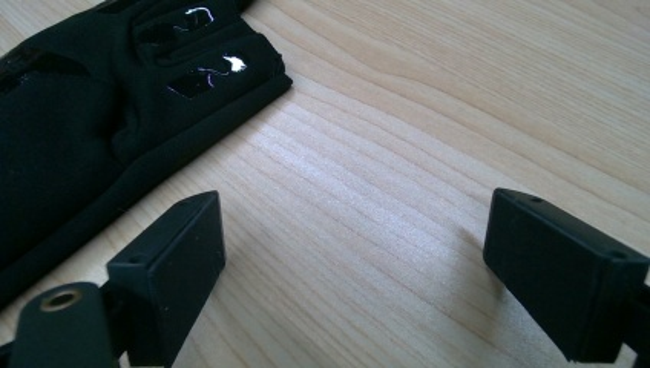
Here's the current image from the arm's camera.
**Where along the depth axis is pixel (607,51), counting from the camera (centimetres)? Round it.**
Somewhere near 15 cm.

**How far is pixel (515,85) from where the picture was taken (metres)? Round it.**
0.14 m.

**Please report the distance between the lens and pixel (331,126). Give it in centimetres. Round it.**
Maybe 13 cm.

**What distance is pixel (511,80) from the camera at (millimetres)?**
Around 141 mm.

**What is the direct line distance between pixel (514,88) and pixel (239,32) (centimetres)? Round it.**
Estimated: 12 cm.

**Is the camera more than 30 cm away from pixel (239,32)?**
No

